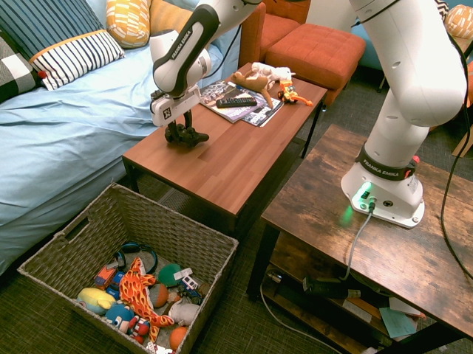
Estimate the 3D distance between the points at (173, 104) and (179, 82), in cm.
19.2
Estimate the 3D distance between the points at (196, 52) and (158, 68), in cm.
11.8
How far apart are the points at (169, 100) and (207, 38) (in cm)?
29.3
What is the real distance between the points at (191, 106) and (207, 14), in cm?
39.0
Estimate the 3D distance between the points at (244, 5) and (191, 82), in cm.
23.0
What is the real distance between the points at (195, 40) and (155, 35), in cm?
19.8
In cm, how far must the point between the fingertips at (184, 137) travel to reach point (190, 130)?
3.2
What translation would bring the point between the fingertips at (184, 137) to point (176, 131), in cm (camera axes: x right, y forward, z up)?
-1.6, -6.2, 1.1
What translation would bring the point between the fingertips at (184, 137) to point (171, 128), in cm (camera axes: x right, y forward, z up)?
-3.0, -6.6, 2.0
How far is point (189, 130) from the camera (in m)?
1.03
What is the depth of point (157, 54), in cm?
79.9
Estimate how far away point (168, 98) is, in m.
0.89
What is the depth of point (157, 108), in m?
0.86
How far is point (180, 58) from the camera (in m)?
0.69
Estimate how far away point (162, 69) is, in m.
0.72
